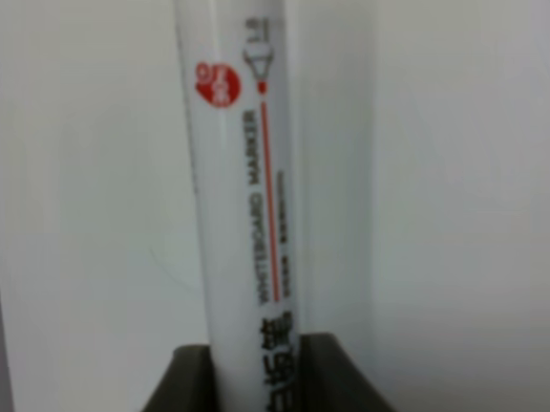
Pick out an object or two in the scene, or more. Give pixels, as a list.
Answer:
- marker pen (240, 226)

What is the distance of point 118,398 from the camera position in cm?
17.4

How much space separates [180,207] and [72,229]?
0.114ft

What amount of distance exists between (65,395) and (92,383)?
1.2cm

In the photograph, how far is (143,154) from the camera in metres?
0.16

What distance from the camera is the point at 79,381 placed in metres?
0.18

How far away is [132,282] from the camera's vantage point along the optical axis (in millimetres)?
166

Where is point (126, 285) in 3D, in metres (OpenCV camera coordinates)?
(-0.039, 0.021, 0.167)

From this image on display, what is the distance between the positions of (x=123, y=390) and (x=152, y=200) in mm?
55

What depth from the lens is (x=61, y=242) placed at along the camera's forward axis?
17.4cm

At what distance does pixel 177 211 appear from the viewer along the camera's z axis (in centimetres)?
15.7

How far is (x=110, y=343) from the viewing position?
0.566 ft

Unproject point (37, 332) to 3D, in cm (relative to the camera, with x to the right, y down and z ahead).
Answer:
(-6.8, 3.7, 18.3)

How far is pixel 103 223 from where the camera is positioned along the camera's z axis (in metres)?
0.17

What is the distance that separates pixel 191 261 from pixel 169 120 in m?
0.04
